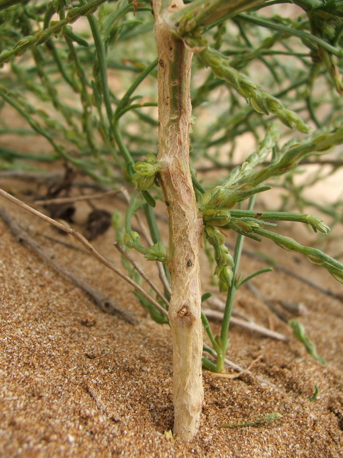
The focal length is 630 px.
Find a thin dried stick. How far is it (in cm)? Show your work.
Position in the image: (78, 198)
Edges: (34, 203), (121, 192)
Apparent span = √((121 - 34)² + (203 - 192)²) = 88 px
True span ≈ 3.4 cm
Distance = focal length × true span / apparent span = 630 × 3.4 / 88 = 24.3 cm
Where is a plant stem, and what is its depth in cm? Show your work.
Position in the image: (231, 297)
Edges: (219, 372), (251, 196)
Apparent span = √((251 - 219)² + (372 - 196)²) = 179 px
True span ≈ 5.7 cm
Distance = focal length × true span / apparent span = 630 × 5.7 / 179 = 20.1 cm
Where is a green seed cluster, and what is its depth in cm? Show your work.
Position in the image: (251, 90)
Edges: (201, 51), (307, 133)
Apparent span = √((307 - 201)² + (133 - 51)²) = 134 px
True span ≈ 3.6 cm
Distance = focal length × true span / apparent span = 630 × 3.6 / 134 = 16.9 cm
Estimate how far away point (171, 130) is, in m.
0.170
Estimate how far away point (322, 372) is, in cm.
21.8
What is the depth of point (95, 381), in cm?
18.0
